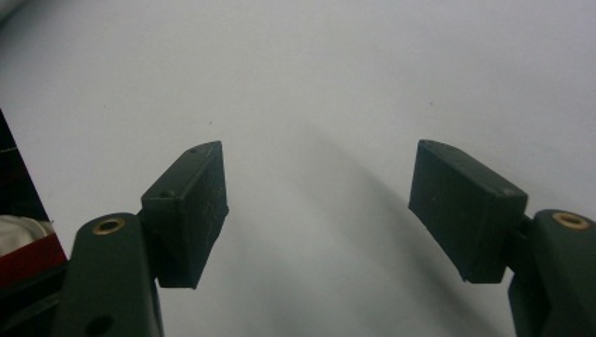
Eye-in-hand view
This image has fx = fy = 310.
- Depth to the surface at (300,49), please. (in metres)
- approximately 0.177m
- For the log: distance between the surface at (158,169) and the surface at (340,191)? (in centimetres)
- approximately 10.8cm
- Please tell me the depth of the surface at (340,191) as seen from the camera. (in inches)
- approximately 5.5in
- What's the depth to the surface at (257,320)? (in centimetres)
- approximately 12.8cm
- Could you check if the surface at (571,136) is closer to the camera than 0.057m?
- no
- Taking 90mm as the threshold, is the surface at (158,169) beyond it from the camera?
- yes
